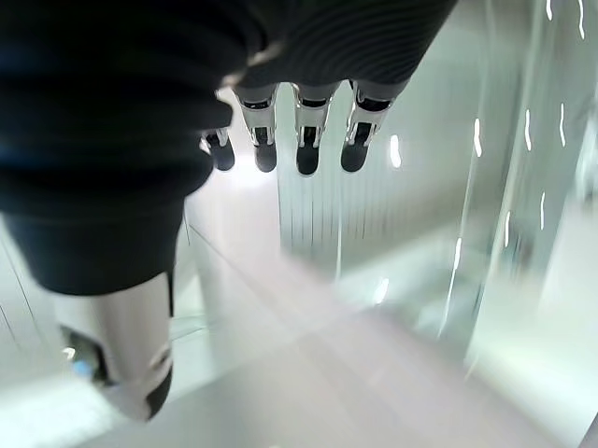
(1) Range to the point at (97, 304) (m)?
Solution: 0.065 m
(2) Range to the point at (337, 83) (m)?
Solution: 0.114 m
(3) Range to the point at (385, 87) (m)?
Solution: 0.115 m
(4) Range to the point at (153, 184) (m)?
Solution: 0.057 m
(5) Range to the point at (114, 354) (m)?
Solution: 0.074 m
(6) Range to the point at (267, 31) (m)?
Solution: 0.071 m
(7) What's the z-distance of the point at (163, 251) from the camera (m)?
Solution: 0.067 m
